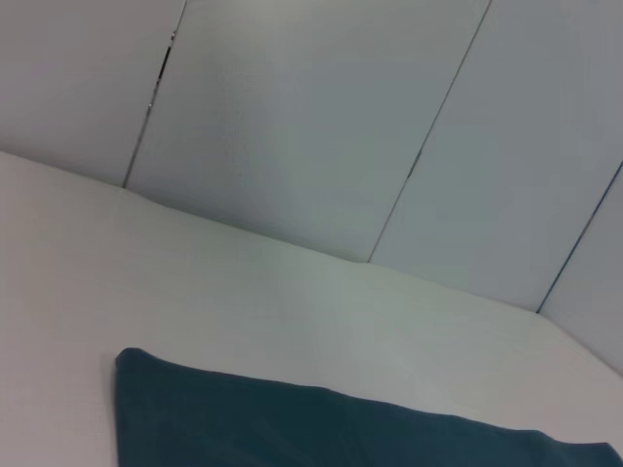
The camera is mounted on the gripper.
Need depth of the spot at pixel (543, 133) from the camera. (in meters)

0.959 m.

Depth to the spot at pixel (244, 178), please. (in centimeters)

85.3 cm.

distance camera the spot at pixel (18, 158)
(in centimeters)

73.7 cm.

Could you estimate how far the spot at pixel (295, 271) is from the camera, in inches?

30.5 in.

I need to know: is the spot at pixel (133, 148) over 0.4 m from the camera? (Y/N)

Y.

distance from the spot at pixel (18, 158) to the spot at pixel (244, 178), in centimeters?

29.1 cm.

